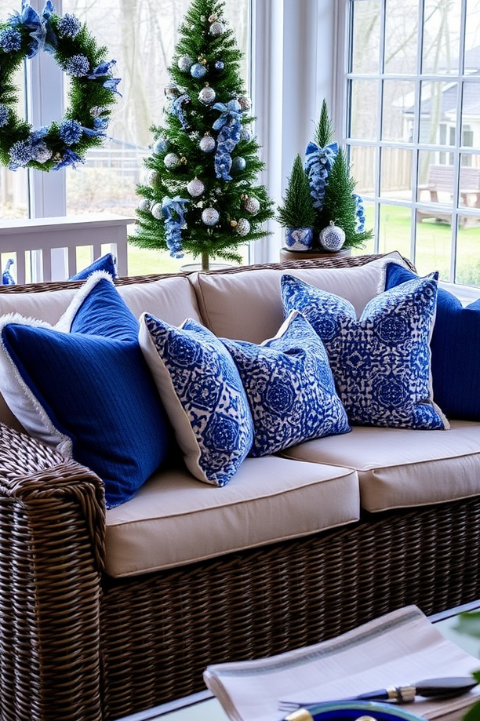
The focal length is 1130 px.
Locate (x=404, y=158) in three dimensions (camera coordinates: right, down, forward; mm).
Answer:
(714, -875, 4848)

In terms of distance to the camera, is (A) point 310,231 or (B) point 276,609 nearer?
(B) point 276,609

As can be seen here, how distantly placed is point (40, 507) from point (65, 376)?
0.37m

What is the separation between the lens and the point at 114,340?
250 centimetres

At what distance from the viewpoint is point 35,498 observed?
6.60 feet

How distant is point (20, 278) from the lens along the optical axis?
3773 mm

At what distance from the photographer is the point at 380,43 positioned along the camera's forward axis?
16.1 feet

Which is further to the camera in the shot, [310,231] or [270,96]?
[270,96]

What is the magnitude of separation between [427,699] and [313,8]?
160 inches

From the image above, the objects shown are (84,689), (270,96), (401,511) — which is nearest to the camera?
(84,689)

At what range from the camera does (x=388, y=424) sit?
289 cm

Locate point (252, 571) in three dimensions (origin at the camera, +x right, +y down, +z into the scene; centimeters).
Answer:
(3, 44, 242)

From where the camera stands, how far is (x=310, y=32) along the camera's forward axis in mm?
5188

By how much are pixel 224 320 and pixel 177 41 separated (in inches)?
97.7

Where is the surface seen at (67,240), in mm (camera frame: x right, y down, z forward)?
(-606, -421, 3959)

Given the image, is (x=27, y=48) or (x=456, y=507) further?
(x=27, y=48)

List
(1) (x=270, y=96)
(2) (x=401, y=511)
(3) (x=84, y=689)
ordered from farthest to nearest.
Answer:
(1) (x=270, y=96) → (2) (x=401, y=511) → (3) (x=84, y=689)

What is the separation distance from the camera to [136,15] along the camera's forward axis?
16.1ft

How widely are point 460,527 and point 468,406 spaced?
1.21 ft

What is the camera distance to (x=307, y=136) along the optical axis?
17.2ft

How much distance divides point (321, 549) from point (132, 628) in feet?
1.60

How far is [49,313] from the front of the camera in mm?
2702

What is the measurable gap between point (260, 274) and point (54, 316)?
0.63 m
